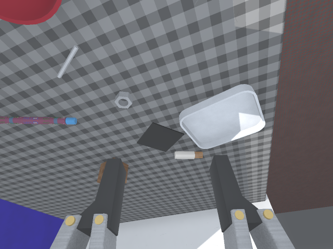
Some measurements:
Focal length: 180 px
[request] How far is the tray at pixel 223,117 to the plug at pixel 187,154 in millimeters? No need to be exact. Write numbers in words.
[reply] Ninety-nine millimetres
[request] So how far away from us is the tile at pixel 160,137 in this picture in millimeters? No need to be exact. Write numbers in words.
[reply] Three hundred two millimetres
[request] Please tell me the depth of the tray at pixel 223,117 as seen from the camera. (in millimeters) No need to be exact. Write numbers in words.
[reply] Two hundred seventy millimetres
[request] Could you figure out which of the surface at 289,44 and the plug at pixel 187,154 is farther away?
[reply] The surface at 289,44
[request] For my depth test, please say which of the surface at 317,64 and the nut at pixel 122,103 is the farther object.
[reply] The surface at 317,64
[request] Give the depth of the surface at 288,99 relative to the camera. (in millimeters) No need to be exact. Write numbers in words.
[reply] One thousand four hundred twenty-eight millimetres
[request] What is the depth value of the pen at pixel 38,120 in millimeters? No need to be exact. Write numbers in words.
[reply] Two hundred fifty-two millimetres
